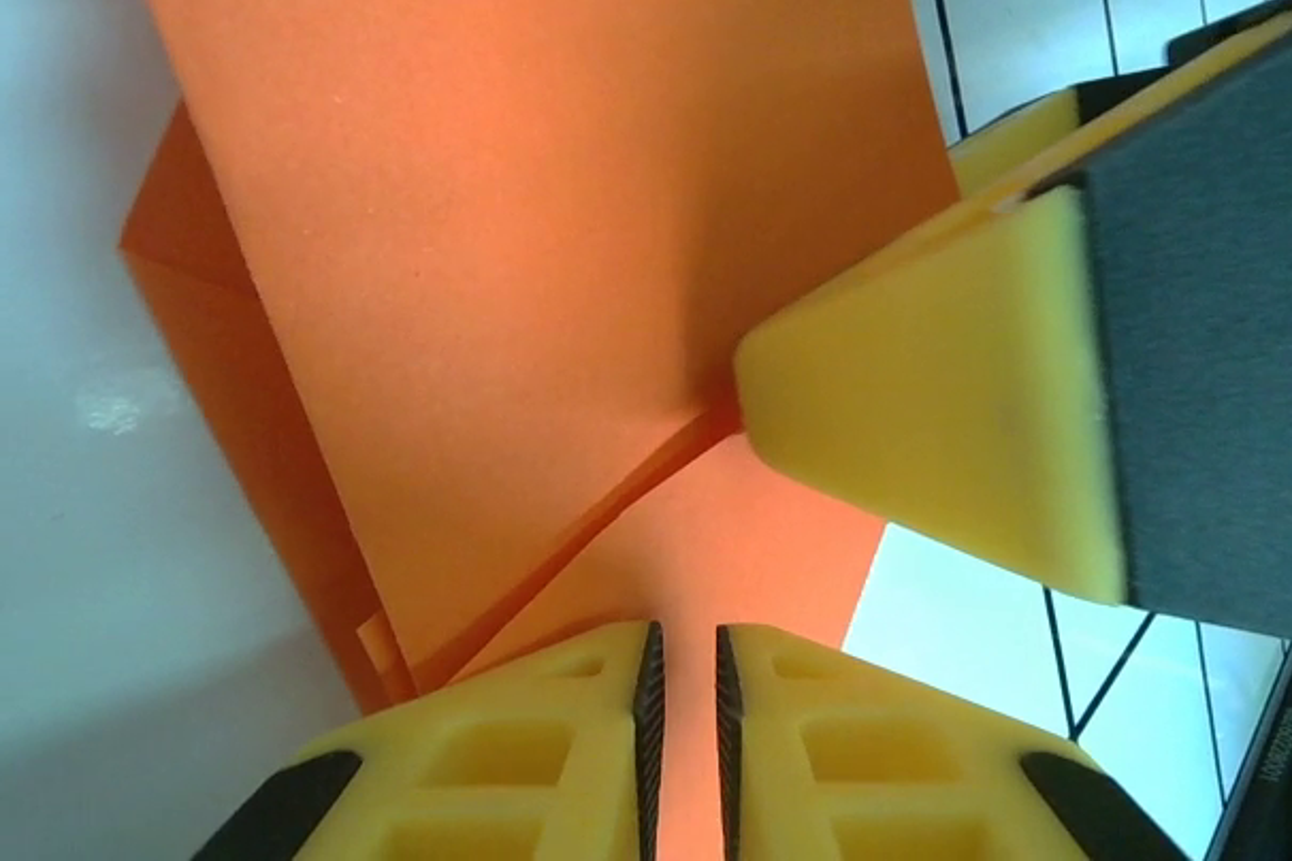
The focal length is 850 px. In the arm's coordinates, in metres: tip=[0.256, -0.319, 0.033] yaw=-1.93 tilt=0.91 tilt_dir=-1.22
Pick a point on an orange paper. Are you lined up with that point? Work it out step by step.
Orange paper: at (557, 105)
Where the gripper would land if lowered straight down: (665, 654)
Error right in the picture ≈ -0.020 m
Error up in the picture ≈ 0.058 m
Picture right, in the arm's axes = (cos(yaw), sin(yaw)) = (cos(-1.93), sin(-1.93)) = (-0.352, -0.936)
Picture up, in the arm's axes = (-sin(yaw), cos(yaw)) = (0.936, -0.352)
Move = error right × picture right + error up × picture up = -0.020 × (-0.352, -0.936) + 0.058 × (0.936, -0.352) = (0.061, -0.002) m
Goal = tip + move = (0.256, -0.319) + (0.061, -0.002) = (0.317, -0.321) m
Length of the move = √(0.061² + (-0.002)²) = 0.061 m
Lined up (within 0.02 m)? 0.061 ≥ 0.02, so no
